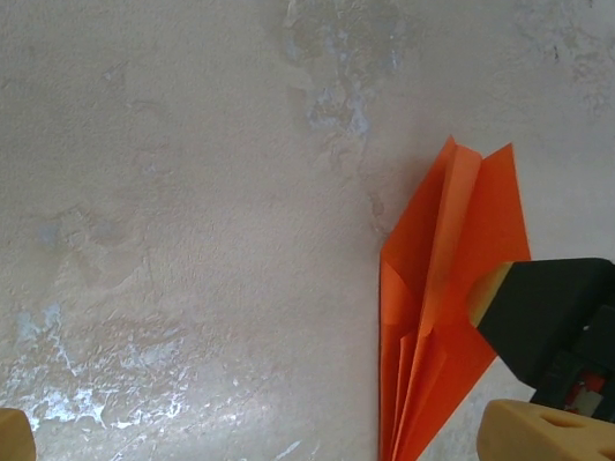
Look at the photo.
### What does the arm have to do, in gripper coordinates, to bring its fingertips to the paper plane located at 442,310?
Right 10.7 cm / down 6.3 cm / forward 14.3 cm

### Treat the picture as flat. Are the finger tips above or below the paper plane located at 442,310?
Below

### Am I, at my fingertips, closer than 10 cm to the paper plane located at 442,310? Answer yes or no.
No

